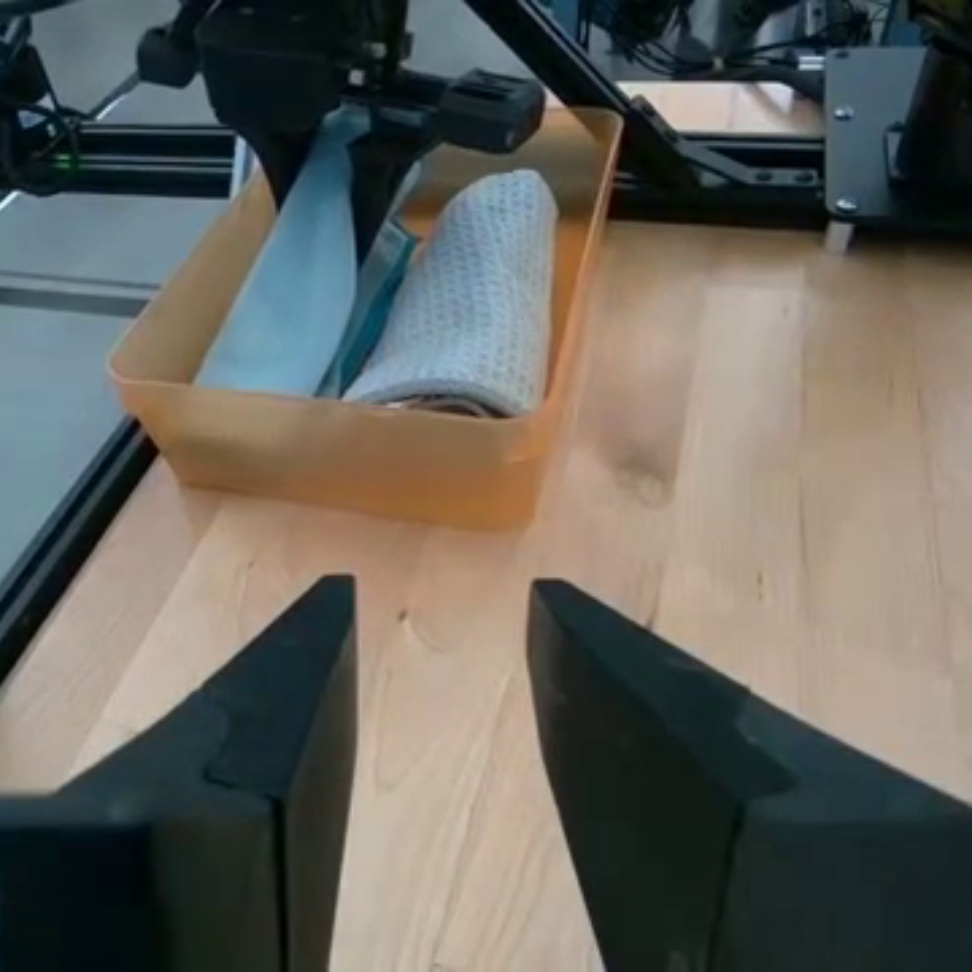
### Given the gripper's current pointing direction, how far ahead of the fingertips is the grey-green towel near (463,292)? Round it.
Roughly 30 cm ahead of the tips.

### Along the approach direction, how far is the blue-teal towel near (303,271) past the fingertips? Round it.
30 cm more.

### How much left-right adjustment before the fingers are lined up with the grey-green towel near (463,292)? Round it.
3 cm right, roughly.

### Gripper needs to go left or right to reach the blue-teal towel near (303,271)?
I'd say left.

